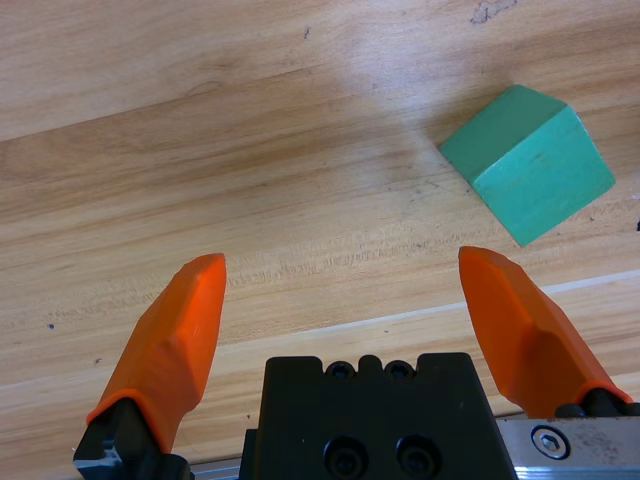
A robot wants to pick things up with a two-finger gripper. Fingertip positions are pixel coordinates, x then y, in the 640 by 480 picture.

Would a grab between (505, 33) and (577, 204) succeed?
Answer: Yes

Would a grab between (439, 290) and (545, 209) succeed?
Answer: No

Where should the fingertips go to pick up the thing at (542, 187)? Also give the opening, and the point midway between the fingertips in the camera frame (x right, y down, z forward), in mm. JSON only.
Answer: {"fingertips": [[447, 204], [575, 103]], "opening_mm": 63, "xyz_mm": [81, -37, 169]}

